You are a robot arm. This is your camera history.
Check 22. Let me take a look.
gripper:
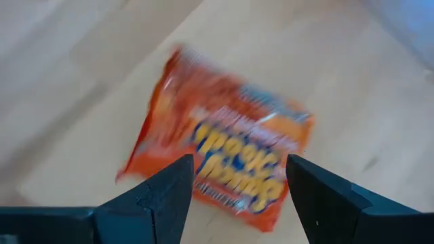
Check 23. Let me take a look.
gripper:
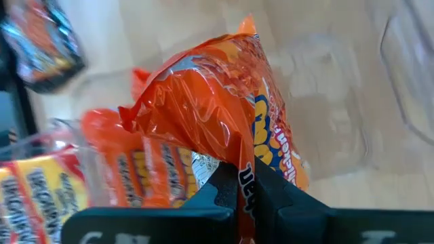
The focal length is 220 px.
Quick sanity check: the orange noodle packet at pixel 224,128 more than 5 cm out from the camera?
yes
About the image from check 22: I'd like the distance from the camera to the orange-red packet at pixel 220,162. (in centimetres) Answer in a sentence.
The camera is separated from the orange-red packet at pixel 220,162 by 17.8 cm.
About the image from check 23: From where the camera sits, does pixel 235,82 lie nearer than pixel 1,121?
yes
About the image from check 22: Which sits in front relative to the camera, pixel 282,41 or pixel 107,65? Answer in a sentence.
Between pixel 107,65 and pixel 282,41, the nearer to the camera turns out to be pixel 107,65.
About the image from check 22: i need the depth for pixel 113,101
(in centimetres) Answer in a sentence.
The distance between the lens and pixel 113,101 is 18.7 cm.
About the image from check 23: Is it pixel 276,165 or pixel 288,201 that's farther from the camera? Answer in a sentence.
Checking pixel 276,165 against pixel 288,201, the farther from the camera turns out to be pixel 276,165.
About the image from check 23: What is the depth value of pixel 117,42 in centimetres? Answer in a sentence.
The distance between the lens and pixel 117,42 is 32.0 cm.
